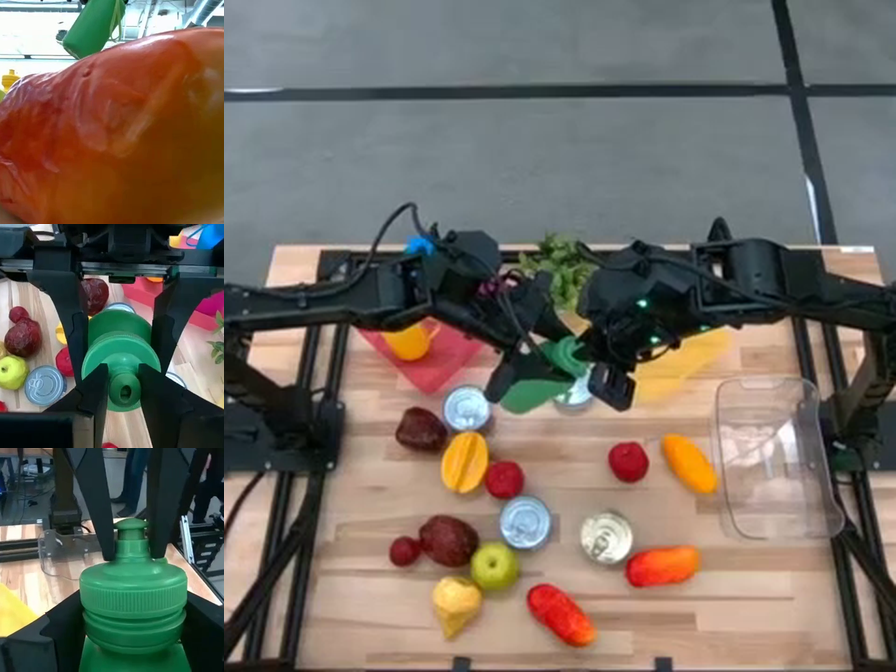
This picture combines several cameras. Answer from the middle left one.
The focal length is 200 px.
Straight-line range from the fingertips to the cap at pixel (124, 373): 11 millimetres.
